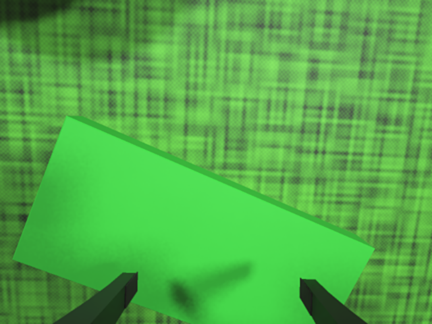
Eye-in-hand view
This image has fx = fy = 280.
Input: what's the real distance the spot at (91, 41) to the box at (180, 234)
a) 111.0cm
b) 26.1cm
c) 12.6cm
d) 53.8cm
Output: c) 12.6cm
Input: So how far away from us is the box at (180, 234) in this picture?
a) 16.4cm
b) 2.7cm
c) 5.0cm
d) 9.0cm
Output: a) 16.4cm
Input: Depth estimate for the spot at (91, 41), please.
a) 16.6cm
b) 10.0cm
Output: a) 16.6cm
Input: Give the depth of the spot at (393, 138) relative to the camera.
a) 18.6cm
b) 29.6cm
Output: a) 18.6cm
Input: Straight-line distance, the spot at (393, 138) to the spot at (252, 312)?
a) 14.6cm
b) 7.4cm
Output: a) 14.6cm
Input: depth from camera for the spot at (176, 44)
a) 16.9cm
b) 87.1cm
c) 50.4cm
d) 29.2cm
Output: a) 16.9cm
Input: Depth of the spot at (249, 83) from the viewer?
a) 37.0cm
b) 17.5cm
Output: b) 17.5cm
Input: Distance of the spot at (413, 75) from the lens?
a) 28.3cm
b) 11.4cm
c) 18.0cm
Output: c) 18.0cm
